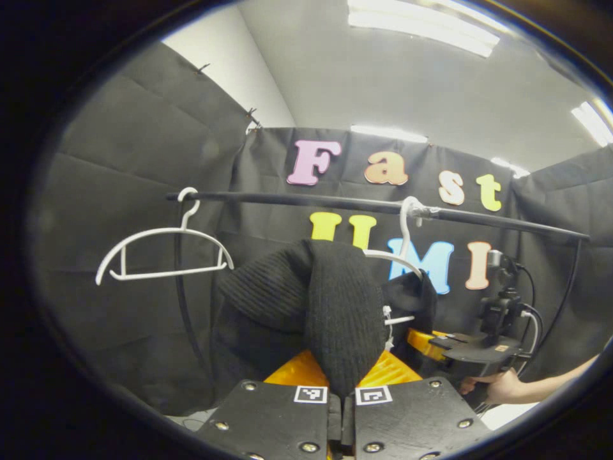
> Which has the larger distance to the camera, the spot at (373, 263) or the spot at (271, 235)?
The spot at (271, 235), by depth.
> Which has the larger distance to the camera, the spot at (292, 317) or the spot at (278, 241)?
The spot at (278, 241), by depth.
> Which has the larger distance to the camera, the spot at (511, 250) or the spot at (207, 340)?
The spot at (207, 340), by depth.
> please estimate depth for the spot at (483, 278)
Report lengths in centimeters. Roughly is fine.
63 cm, roughly.
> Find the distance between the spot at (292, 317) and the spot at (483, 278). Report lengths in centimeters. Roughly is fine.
That's roughly 96 cm.
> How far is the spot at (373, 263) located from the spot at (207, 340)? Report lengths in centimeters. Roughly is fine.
roughly 105 cm
